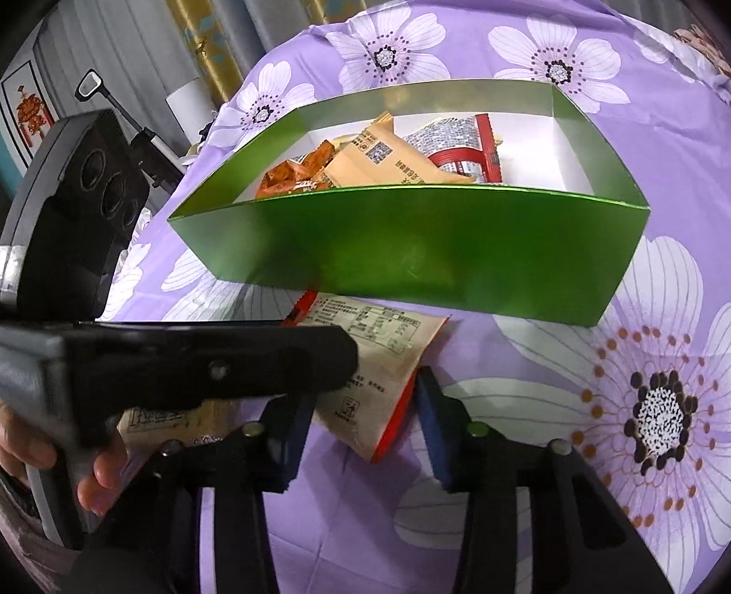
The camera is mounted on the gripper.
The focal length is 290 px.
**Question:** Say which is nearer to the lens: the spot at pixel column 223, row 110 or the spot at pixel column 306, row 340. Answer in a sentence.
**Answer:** Of the spot at pixel column 306, row 340 and the spot at pixel column 223, row 110, the one nearer the lens is the spot at pixel column 306, row 340.

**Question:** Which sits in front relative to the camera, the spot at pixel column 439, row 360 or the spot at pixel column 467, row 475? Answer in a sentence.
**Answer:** Comparing the spot at pixel column 439, row 360 and the spot at pixel column 467, row 475, the smaller distance from the camera belongs to the spot at pixel column 467, row 475.

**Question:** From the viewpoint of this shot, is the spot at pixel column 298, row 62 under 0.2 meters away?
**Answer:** No.

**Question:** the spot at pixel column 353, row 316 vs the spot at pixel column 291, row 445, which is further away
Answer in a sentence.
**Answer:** Of the spot at pixel column 353, row 316 and the spot at pixel column 291, row 445, the more distant from the viewpoint is the spot at pixel column 353, row 316.

